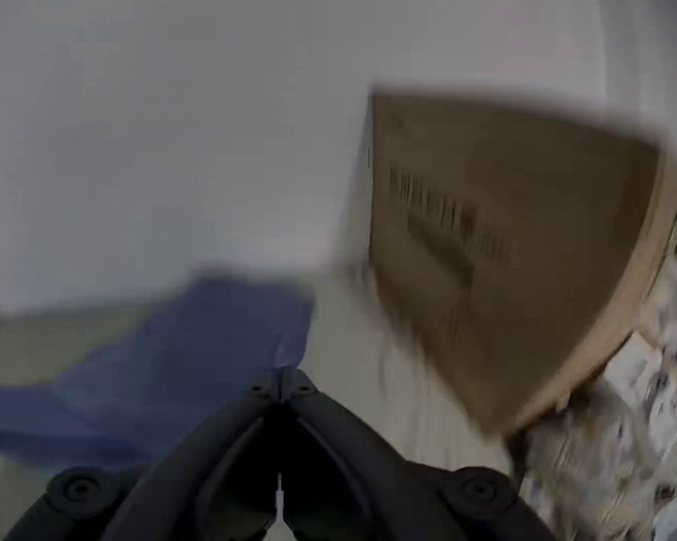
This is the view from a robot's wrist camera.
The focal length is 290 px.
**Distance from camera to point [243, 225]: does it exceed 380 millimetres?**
Yes

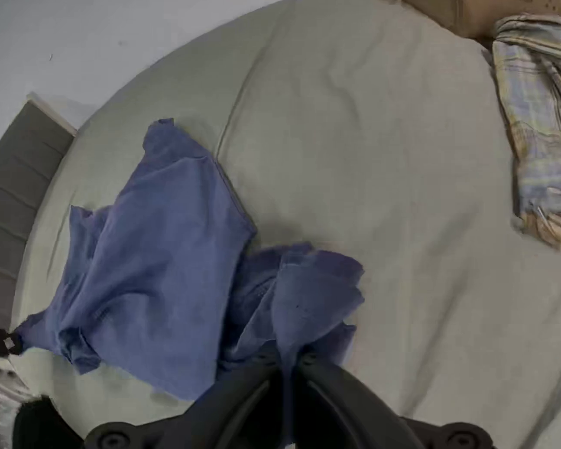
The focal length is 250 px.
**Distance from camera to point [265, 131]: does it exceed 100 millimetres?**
Yes

